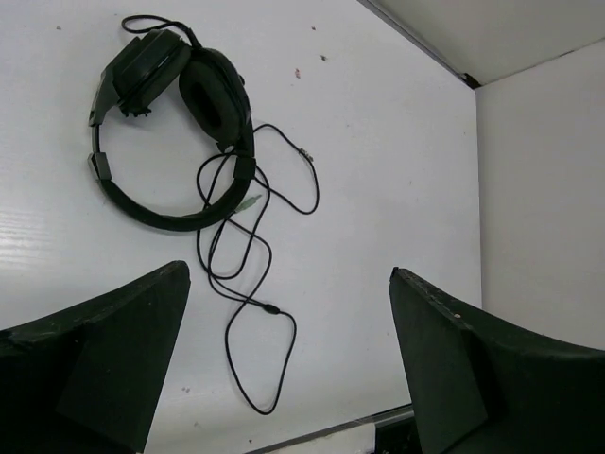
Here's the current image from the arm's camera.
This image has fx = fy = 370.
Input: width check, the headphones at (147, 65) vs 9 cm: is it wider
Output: Yes
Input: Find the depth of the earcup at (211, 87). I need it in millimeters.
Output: ~350 mm
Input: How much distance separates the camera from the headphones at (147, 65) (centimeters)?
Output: ~31.8 cm
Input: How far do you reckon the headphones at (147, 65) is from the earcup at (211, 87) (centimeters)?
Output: ~5.7 cm
